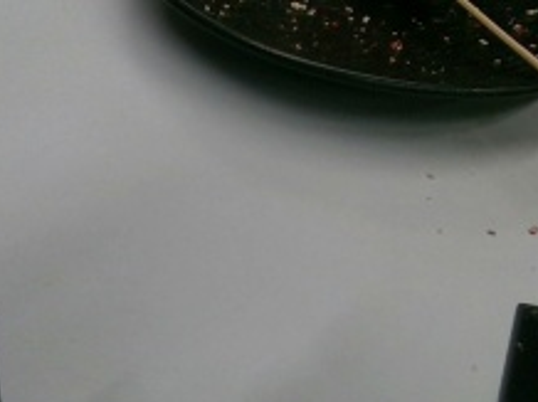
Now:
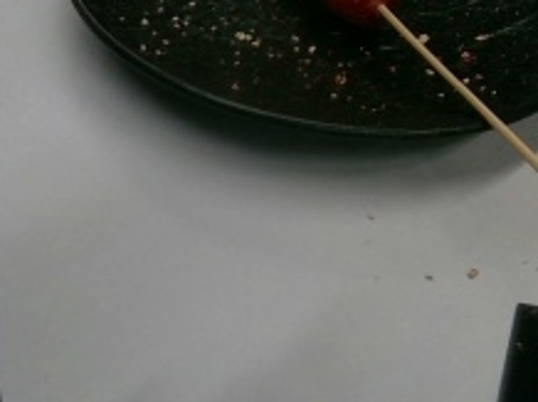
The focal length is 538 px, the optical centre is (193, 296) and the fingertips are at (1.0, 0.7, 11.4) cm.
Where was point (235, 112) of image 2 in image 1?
[299, 66]
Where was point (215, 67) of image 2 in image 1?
[275, 31]
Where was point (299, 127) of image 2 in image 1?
[364, 81]
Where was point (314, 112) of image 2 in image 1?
[376, 70]
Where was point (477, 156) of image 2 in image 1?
[531, 124]
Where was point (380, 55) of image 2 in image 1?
[433, 27]
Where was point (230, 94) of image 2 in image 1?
[293, 51]
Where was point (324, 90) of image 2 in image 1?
[382, 54]
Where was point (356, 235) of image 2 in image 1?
[416, 193]
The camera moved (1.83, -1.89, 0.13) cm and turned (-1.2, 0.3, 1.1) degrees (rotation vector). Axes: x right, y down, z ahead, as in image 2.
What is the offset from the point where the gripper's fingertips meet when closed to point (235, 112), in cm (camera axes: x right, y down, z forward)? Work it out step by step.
Match in image 1: (299, 66)
Lens distortion: small
Corrected for the turn = (299, 66) rotated by (1.2, -0.3, -1.1) degrees = (292, 51)
Shift in y = 51 - 112 = -61 px
Pixels from centre = 51 - 296 = -245 px
Depth = (focal length * move down - pixels from centre * move ahead) / shift = (538 * (-1.89) - (-245) * 0.13) / (-61) = (-1016.82 - (-31.85)) / (-61) = -984.97 / (-61) = 16.1 cm
Right of the camera = (x - centre x) * depth / focal length = (235 - 193) * 16.1 / 538 = 1.3 cm
Down from the camera = (y - centre y) * depth / focal length = (112 - 296) * 16.1 / 538 = -5.5 cm
From the fingertips = (right, down, depth) - fingertips = (1.3, -5.5, 16.1) - (1.0, 0.7, 11.4) = (0.3, -6.2, 4.7) cm
If I closed now, would that point be between the fingertips? no
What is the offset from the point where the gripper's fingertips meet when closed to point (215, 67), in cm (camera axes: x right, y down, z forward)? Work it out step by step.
Match in image 1: (275, 31)
Lens distortion: small
Corrected for the turn = (275, 31) rotated by (1.2, -0.3, -1.1) degrees = (268, 16)
Shift in x = 268 - 215 = 53 px
Pixels from centre = 268 - 193 = 75 px
Depth = (focal length * move right - pixels from centre * move ahead) / shift = (538 * 1.83 - 75 * 0.13) / 53 = (984.54 - 9.75) / 53 = 974.79 / 53 = 18.4 cm
Right of the camera = (x - centre x) * depth / focal length = (215 - 193) * 18.4 / 538 = 0.8 cm
Down from the camera = (y - centre y) * depth / focal length = (67 - 296) * 18.4 / 538 = -7.8 cm
From the fingertips = (right, down, depth) - fingertips = (0.8, -7.8, 18.4) - (1.0, 0.7, 11.4) = (-0.2, -8.5, 7.0) cm
If I closed now, would that point be between the fingertips? no
